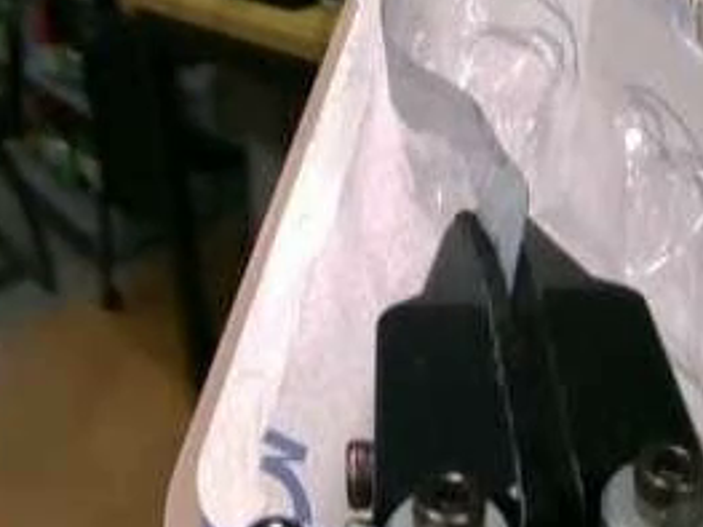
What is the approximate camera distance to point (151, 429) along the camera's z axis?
195.8 centimetres

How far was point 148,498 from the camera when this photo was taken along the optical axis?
1778mm

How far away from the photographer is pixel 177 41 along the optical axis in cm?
163.8

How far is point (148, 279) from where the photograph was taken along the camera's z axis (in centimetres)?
251.1

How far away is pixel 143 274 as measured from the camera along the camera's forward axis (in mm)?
2553

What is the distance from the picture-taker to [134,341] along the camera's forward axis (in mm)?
2255

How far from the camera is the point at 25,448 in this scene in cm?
195.2

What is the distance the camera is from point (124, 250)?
2603mm

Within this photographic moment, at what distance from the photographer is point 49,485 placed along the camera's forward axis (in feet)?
6.041
